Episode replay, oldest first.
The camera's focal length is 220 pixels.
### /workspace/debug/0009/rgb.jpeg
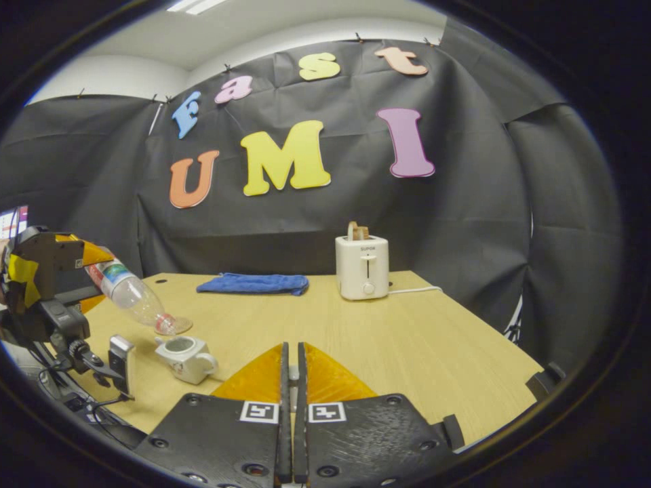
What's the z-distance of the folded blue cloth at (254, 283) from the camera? Looks like 624 mm.
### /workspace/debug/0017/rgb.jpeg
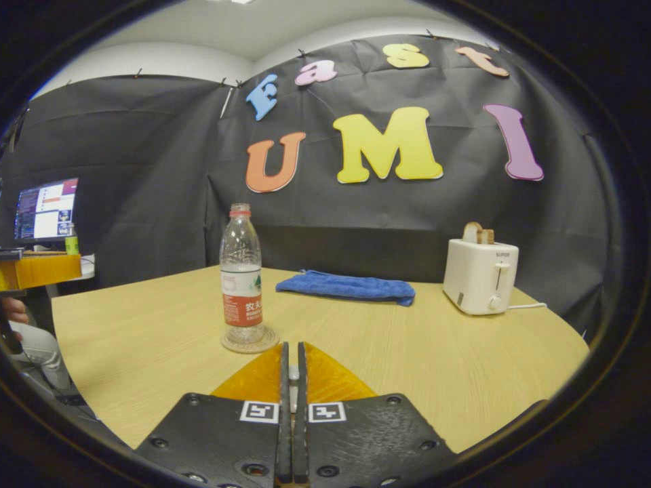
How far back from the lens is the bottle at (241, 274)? Looks like 258 mm.
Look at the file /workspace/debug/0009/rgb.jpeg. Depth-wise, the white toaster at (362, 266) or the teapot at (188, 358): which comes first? Going with the teapot.
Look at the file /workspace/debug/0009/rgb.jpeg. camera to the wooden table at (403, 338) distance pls About 310 mm.
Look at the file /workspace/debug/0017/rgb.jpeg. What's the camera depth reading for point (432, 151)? Roughly 553 mm.
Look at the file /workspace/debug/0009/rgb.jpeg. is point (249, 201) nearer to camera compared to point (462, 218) no
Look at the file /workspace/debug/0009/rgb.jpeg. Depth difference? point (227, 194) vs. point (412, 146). Close to 203 mm.
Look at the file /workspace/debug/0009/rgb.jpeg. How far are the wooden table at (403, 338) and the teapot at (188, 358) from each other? approx 318 mm
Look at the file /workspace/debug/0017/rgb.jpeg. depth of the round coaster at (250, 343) The depth is 266 mm.
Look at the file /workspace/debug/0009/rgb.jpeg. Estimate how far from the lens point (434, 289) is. 534 mm or so.
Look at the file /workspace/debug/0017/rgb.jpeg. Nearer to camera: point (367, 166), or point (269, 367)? point (269, 367)
